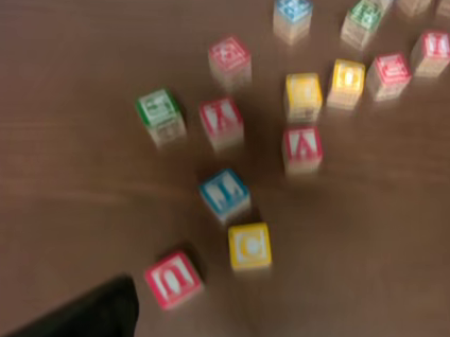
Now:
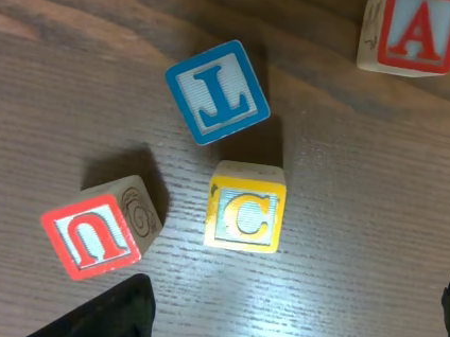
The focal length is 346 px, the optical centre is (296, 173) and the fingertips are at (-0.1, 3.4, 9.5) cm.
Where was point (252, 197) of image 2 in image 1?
[251, 235]
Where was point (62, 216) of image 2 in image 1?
[155, 270]
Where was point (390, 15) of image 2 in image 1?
[288, 142]
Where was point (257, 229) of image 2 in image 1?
[258, 252]
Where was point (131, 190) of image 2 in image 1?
[185, 257]
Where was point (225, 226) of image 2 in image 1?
[241, 254]
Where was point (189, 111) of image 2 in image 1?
[212, 201]
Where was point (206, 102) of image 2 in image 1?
[220, 195]
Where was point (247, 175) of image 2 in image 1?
[247, 226]
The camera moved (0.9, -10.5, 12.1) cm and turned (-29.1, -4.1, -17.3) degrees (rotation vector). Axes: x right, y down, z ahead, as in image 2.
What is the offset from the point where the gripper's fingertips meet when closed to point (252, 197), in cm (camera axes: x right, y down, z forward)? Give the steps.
In image 1: (251, 235)
Lens distortion: small
Corrected for the turn = (251, 235) rotated by (29.1, 4.1, 17.3) degrees = (285, 44)
Parallax in y = 44 - 197 = -153 px
Pixels from centre = 44 - 173 = -129 px
Depth = (focal length * move down - pixels from centre * move ahead) / parallax = (346 * (-10.5) - (-129) * 12.1) / (-153) = (-3633 - (-1560.9)) / (-153) = -2072.1 / (-153) = 13.5 cm
Right of the camera = (x - centre x) * depth / focal length = (252 - 296) * 13.5 / 346 = -1.7 cm
Down from the camera = (y - centre y) * depth / focal length = (197 - 173) * 13.5 / 346 = 0.9 cm
Offset = (right, down, depth) - fingertips = (-1.7, 0.9, 13.5) - (-0.1, 3.4, 9.5) = (-1.6, -2.5, 4.0) cm
Would closing now pinch that exact spot? no
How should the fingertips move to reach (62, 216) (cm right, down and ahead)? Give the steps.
In image 1: (155, 270)
Lens distortion: small
Corrected for the turn = (155, 270) rotated by (29.1, 4.1, 17.3) degrees = (186, 50)
Parallax in y = 50 - 216 = -166 px
Pixels from centre = 50 - 173 = -123 px
Depth = (focal length * move down - pixels from centre * move ahead) / parallax = (346 * (-10.5) - (-123) * 12.1) / (-166) = (-3633 - (-1488.3)) / (-166) = -2144.7 / (-166) = 12.9 cm
Right of the camera = (x - centre x) * depth / focal length = (62 - 296) * 12.9 / 346 = -8.7 cm
Down from the camera = (y - centre y) * depth / focal length = (216 - 173) * 12.9 / 346 = 1.6 cm
Offset = (right, down, depth) - fingertips = (-8.7, 1.6, 12.9) - (-0.1, 3.4, 9.5) = (-8.6, -1.8, 3.4) cm
Would closing now pinch that exact spot? no
